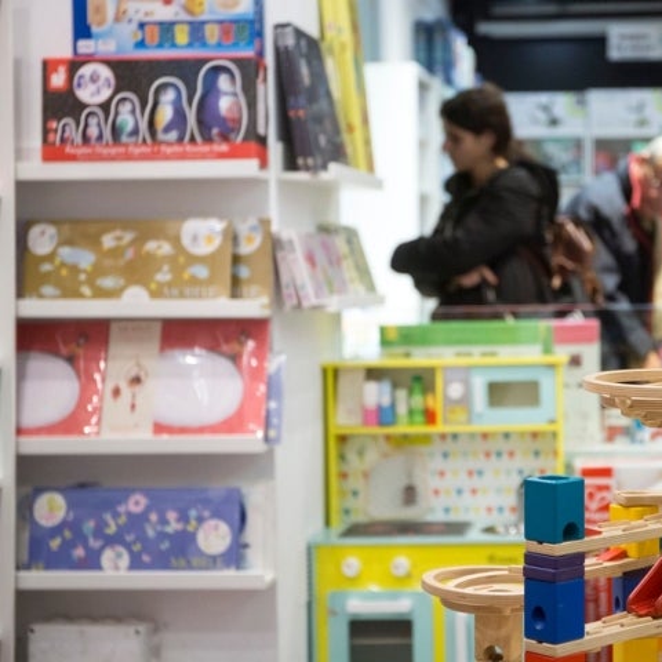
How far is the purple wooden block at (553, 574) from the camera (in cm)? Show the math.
Endpoints: (523, 572), (584, 574)
Actual span ~ 9.3 cm
Span in the image = sqrt((584 - 523)**2 + (574 - 572)**2) = 61 px
Focal length ~ 1480 px
Depth = focal length * actual span / span in the image = 1480 * 9.3 / 61 = 225.6 cm
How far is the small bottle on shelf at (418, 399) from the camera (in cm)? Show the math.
Endpoints: (416, 374), (417, 424)
Actual span ~ 14.6 cm
Span in the image = sqrt((417 - 416)**2 + (424 - 374)**2) = 50 px
Depth = focal length * actual span / span in the image = 1480 * 14.6 / 50 = 432.2 cm
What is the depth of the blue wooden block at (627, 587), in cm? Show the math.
Endpoints: (639, 568), (614, 613)
Actual span ~ 9.4 cm
Span in the image = sqrt((639 - 614)**2 + (613 - 568)**2) = 51 px
Depth = focal length * actual span / span in the image = 1480 * 9.4 / 51 = 272.8 cm
